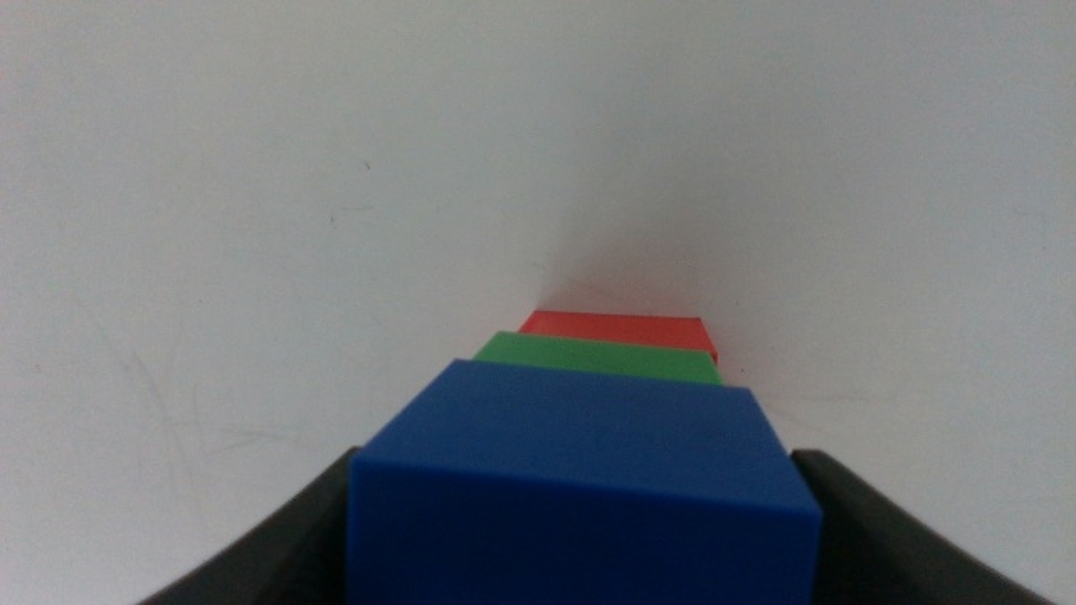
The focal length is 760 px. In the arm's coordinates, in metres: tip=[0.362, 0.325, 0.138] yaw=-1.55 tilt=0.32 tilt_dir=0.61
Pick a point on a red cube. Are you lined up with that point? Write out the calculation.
Red cube: at (621, 328)
Where the gripper would land: (580, 503)
Gap right in the picture: about -0.001 m
Gap up in the picture: about 0.015 m
Picture right, in the arm's axes = (cos(yaw), sin(yaw)) = (cos(-1.55), sin(-1.55)) = (0.021, -1.000)
Picture up, in the arm's axes = (-sin(yaw), cos(yaw)) = (1.000, 0.021)
Move = gap right * picture right + gap up * picture up = -0.001 * (0.021, -1.000) + 0.015 * (1.000, 0.021) = (0.015, 0.001) m
Goal = tip + move = (0.362, 0.325) + (0.015, 0.001) = (0.377, 0.326) m
Distance to move = sqrt(0.015^2 + 0.001^2) = 0.015 m
Lined up (within 0.02 m)? 0.015 < 0.02, so yes
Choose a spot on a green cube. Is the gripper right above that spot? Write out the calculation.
Green cube: at (599, 357)
Where the gripper would land: (580, 503)
Gap right in the picture: about -0.004 m
Gap up in the picture: about 0.013 m
Picture right, in the arm's axes = (cos(yaw), sin(yaw)) = (cos(-1.55), sin(-1.55)) = (0.021, -1.000)
Picture up, in the arm's axes = (-sin(yaw), cos(yaw)) = (1.000, 0.021)
Move = gap right * picture right + gap up * picture up = -0.004 * (0.021, -1.000) + 0.013 * (1.000, 0.021) = (0.013, 0.004) m
Goal = tip + move = (0.362, 0.325) + (0.013, 0.004) = (0.375, 0.329) m
Distance to move = sqrt(0.013^2 + 0.004^2) = 0.014 m
Lined up (within 0.02 m)? 0.014 < 0.02, so yes
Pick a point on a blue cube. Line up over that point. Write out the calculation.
Blue cube: at (579, 479)
Where the gripper would land: (580, 503)
Gap right in the picture: about 0.003 m
Gap up in the picture: about 0.014 m
Picture right, in the arm's axes = (cos(yaw), sin(yaw)) = (cos(-1.55), sin(-1.55)) = (0.021, -1.000)
Picture up, in the arm's axes = (-sin(yaw), cos(yaw)) = (1.000, 0.021)
Move = gap right * picture right + gap up * picture up = 0.003 * (0.021, -1.000) + 0.014 * (1.000, 0.021) = (0.014, -0.003) m
Goal = tip + move = (0.362, 0.325) + (0.014, -0.003) = (0.376, 0.322) m
Distance to move = sqrt(0.014^2 + (-0.003)^2) = 0.014 m
Already lined up (within 0.02 m)? 0.014 < 0.02, so yes
